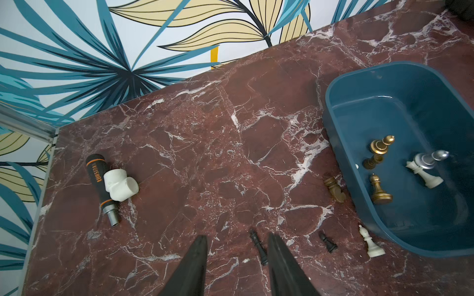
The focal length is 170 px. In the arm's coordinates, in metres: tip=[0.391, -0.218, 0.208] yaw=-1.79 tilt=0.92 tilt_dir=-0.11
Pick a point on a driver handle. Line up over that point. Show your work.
Driver handle: at (102, 184)
Where the gripper would land: (253, 234)
Error right in the image: about -0.291 m
Error up in the image: about 0.084 m
Image right, in the arm's axes = (cos(yaw), sin(yaw)) = (cos(-1.79), sin(-1.79)) = (-0.217, -0.976)
Image up, in the arm's axes = (-sin(yaw), cos(yaw)) = (0.976, -0.217)
Move = error right * image right + error up * image up = -0.291 * (-0.217, -0.976) + 0.084 * (0.976, -0.217) = (0.145, 0.266) m
Goal = tip + move = (0.391, -0.218) + (0.145, 0.266) = (0.536, 0.048) m
Length of the move = sqrt(0.145^2 + 0.266^2) = 0.303 m
Lined up before the move (within 0.02 m)? 0.303 >= 0.02, so no
